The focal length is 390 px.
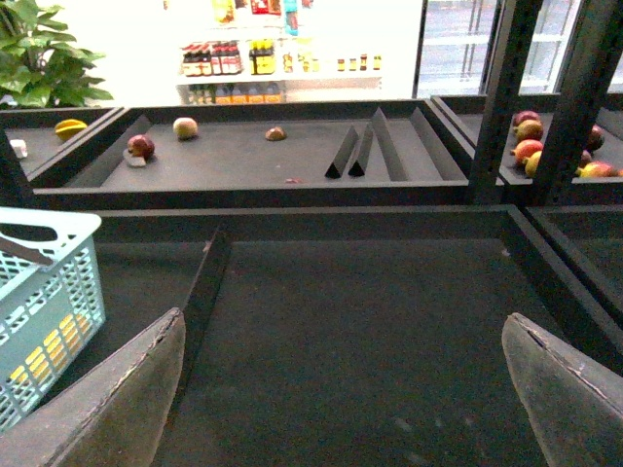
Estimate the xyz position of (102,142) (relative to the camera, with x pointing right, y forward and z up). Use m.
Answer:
(-0.701, 1.292, 0.322)

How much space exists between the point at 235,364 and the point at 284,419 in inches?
4.60

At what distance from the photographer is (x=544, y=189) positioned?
0.813 m

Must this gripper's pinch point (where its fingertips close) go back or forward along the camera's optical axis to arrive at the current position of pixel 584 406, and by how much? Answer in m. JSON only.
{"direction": "back", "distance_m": 0.027}

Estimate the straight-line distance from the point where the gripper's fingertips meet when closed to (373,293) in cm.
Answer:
60.0

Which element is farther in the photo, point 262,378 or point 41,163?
point 41,163

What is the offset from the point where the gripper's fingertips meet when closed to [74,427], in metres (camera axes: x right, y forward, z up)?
(-0.046, -0.039, -0.008)

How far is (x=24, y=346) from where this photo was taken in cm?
46.7

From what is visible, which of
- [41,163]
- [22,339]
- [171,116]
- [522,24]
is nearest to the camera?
[22,339]

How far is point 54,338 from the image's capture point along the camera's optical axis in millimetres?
518

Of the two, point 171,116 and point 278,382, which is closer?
point 278,382

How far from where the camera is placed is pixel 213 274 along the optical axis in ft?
2.335

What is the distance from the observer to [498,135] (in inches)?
30.18

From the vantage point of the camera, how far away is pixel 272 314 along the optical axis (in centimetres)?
65.1

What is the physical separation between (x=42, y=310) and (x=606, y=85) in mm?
953

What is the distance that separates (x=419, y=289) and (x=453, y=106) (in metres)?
1.039

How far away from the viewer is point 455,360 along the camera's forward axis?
0.562 meters

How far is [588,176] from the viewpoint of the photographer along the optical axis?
959mm

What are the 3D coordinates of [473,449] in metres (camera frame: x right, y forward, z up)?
(0.193, 0.457, -0.252)

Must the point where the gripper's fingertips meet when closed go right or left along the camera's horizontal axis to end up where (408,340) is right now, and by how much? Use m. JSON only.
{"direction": "right", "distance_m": 0.142}

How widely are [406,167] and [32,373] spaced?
0.939m

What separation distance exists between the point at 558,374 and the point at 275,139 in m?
1.334

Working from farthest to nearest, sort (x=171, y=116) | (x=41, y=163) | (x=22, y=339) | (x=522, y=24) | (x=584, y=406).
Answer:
(x=171, y=116)
(x=41, y=163)
(x=522, y=24)
(x=22, y=339)
(x=584, y=406)

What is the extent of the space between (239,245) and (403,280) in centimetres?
34.6

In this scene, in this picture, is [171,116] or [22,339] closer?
[22,339]

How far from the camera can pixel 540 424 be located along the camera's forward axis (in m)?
0.086

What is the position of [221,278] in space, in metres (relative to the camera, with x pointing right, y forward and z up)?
(-0.170, 0.730, -0.076)
